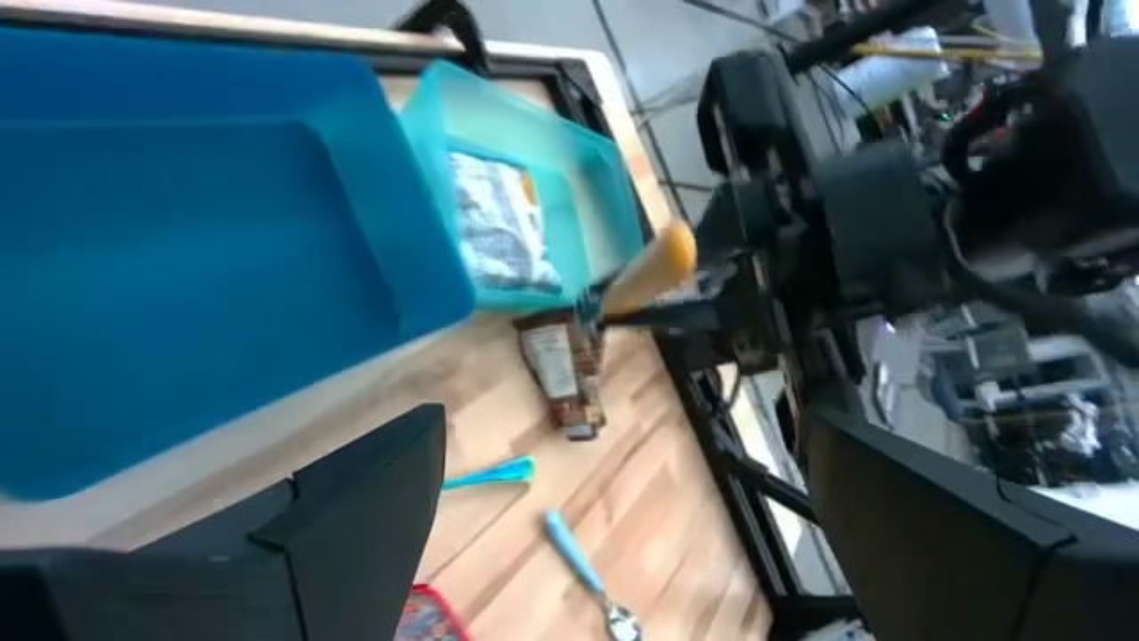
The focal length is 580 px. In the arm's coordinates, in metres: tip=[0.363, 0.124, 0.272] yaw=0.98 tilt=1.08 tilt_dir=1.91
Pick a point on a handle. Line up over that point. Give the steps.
Handle: at (559, 531)
Going straight down, the gripper lands at: (164, 529)
Gap right in the picture ≈ 0.279 m
Gap up in the picture ≈ 0.019 m
Picture right, in the arm's axes = (cos(yaw), sin(yaw)) = (cos(0.98), sin(0.98)) = (0.557, 0.830)
Picture up, in the arm's axes = (-sin(yaw), cos(yaw)) = (-0.830, 0.557)
Move = gap right × picture right + gap up × picture up = 0.279 × (0.557, 0.830) + 0.019 × (-0.830, 0.557) = (0.140, 0.242) m
Goal = tip + move = (0.363, 0.124) + (0.140, 0.242) = (0.503, 0.366) m
Distance to move = √(0.140² + 0.242²) = 0.280 m
Lined up to begin with (within 0.02 m)? 0.280 ≥ 0.02, so no
